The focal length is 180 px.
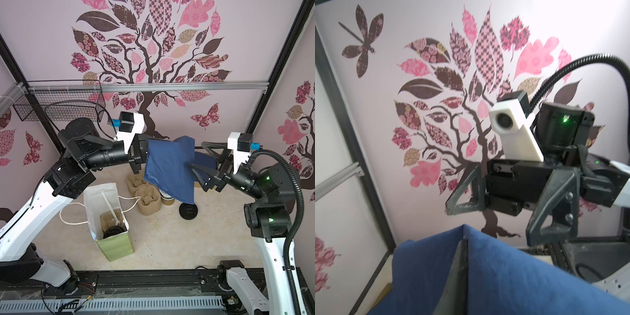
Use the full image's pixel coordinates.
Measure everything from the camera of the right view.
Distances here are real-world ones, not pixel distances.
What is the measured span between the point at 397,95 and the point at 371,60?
13.5cm

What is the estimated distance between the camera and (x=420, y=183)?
0.755 metres

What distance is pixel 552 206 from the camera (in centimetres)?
16.4

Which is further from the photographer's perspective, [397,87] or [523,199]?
[397,87]

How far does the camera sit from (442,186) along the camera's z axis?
749mm

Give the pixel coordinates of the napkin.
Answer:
(514, 272)

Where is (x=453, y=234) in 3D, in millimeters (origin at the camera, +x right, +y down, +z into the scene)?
(-12, 42, 104)

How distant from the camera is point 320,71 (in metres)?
0.581

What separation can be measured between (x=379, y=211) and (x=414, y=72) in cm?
60.6

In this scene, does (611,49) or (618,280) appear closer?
(618,280)

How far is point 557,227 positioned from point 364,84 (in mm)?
712

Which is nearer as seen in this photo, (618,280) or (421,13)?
(618,280)

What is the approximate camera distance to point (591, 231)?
748 millimetres

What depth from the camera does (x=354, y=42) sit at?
1.848 feet

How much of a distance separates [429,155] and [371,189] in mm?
322

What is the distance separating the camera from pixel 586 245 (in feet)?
2.394

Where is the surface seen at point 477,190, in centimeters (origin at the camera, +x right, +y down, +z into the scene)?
(0.7, 4.3, 25.6)

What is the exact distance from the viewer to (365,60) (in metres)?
0.581
